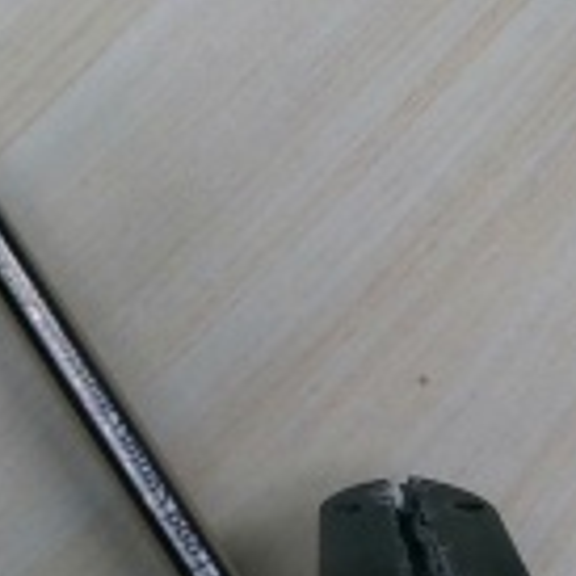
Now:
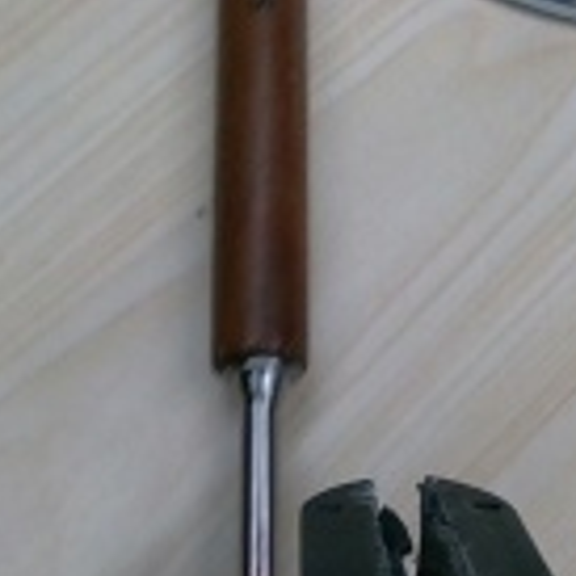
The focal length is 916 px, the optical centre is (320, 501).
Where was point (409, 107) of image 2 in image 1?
out of view
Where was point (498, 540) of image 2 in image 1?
on the gripper
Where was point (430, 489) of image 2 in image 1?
on the gripper
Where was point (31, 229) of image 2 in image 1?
out of view
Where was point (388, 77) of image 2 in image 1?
out of view
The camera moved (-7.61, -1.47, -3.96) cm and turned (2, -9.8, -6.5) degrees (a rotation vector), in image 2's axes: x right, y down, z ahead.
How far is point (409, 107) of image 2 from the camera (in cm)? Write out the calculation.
Match in image 1: out of view, so can't triangulate
Depth by eye ≈ 18.1 cm
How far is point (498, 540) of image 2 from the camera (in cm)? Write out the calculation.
Match in image 1: it moves with the camera, so can't triangulate
Depth by eye ≈ 9.1 cm
